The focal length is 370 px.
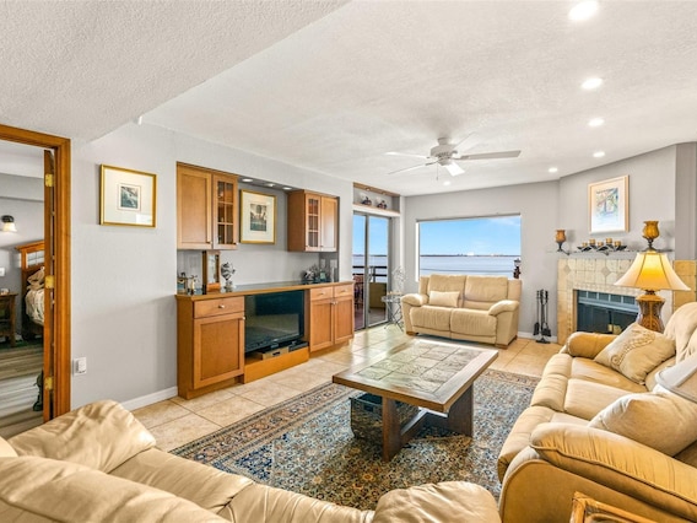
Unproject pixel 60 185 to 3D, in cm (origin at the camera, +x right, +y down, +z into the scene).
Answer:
(-212, -56, 266)

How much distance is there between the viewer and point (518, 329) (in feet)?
19.8

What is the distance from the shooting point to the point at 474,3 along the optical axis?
1701 mm

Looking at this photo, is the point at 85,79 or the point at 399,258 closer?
the point at 85,79

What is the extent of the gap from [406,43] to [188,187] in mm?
2467

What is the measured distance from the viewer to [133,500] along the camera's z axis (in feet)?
2.07

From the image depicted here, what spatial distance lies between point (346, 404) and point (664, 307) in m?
3.60

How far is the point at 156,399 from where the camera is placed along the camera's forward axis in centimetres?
322

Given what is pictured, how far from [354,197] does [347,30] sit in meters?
4.26

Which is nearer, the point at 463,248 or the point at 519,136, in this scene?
the point at 519,136

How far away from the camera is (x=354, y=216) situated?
626 centimetres

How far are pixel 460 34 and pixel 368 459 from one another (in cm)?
251

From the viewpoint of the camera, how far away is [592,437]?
4.12 feet

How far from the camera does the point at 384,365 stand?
271cm

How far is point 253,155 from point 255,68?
192 centimetres

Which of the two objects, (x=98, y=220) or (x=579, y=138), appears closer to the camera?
(x=98, y=220)

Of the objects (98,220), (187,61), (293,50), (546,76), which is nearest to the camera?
(187,61)

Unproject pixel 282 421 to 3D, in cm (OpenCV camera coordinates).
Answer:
(-51, 124, 282)

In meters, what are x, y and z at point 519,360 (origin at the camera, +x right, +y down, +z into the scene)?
(2.15, 1.24, 4.67)

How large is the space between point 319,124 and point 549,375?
2.70 meters

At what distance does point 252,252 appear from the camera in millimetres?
4562

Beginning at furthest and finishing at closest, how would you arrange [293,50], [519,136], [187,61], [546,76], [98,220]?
[519,136] > [98,220] > [546,76] > [293,50] > [187,61]

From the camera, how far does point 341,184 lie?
5440mm
